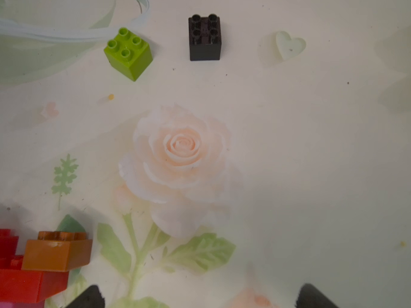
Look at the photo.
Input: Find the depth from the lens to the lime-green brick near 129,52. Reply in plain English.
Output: About 0.189 meters.
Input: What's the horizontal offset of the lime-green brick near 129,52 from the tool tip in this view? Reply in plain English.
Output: Around 0.068 meters left.
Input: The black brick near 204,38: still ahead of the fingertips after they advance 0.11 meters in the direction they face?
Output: yep
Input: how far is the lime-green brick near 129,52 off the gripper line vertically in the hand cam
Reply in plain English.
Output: You need 0.100 meters up.
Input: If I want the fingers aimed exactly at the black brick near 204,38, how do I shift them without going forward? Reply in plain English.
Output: It needs 0.003 meters right and 0.113 meters up.
